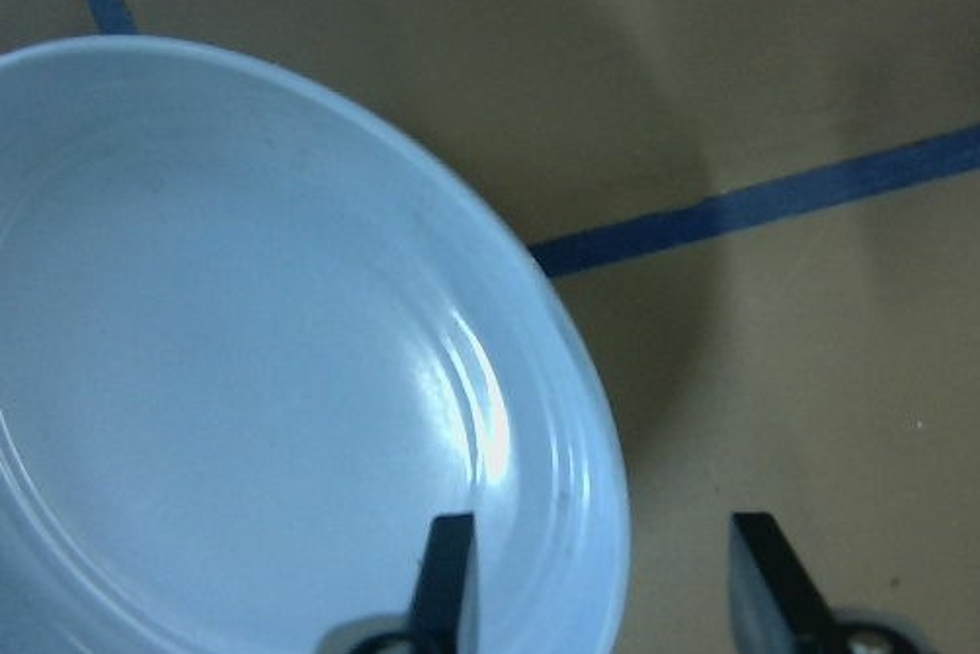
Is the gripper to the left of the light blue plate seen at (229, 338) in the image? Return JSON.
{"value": false}
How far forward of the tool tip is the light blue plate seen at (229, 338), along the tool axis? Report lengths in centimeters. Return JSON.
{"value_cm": 8}
